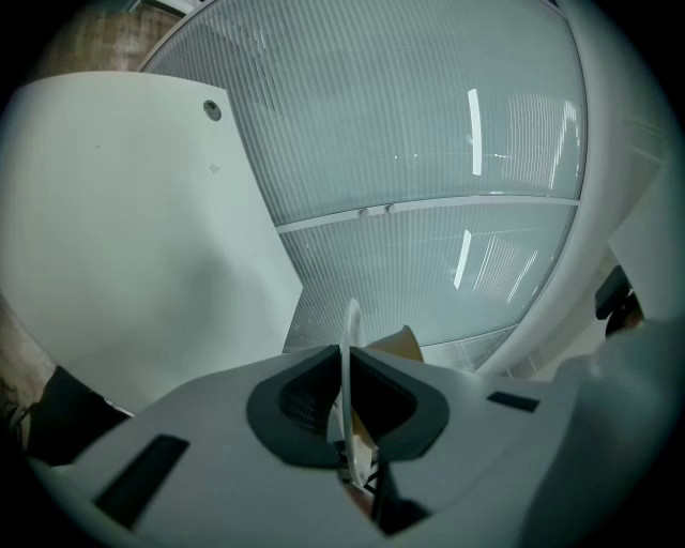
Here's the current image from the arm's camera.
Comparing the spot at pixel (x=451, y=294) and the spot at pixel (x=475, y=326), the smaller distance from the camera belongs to the spot at pixel (x=451, y=294).
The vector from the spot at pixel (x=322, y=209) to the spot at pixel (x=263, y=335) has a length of 48.4 cm.
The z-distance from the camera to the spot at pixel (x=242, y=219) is 39.7 cm.
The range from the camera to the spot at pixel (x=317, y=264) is 74.9 cm.
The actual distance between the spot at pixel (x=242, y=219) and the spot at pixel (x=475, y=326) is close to 158.8 cm.
